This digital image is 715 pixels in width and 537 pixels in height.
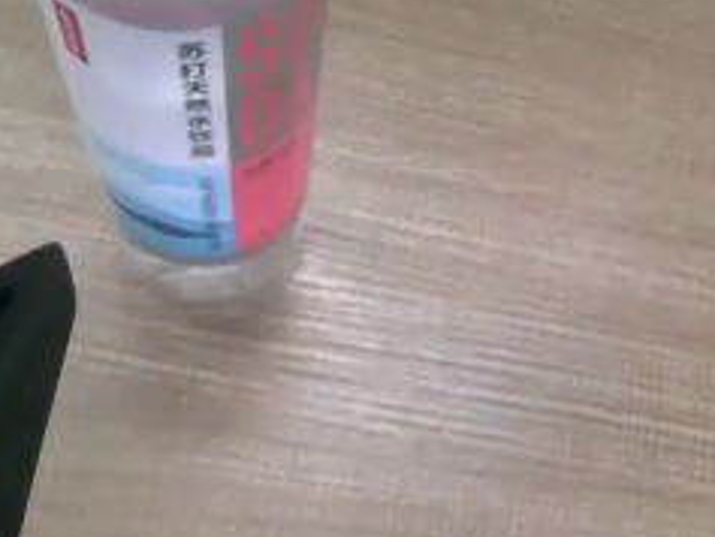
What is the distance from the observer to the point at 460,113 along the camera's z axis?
0.350 m

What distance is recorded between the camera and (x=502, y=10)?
36.7 centimetres

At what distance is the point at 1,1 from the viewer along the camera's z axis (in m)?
0.337

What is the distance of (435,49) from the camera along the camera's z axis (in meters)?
0.357

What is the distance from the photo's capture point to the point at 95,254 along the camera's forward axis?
318mm

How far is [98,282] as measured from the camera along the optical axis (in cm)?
31.4

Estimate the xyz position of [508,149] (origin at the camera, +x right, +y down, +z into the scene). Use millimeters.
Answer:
(53, -41, 348)

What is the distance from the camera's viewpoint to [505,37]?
1.194 feet

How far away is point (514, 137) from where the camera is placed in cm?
35.0
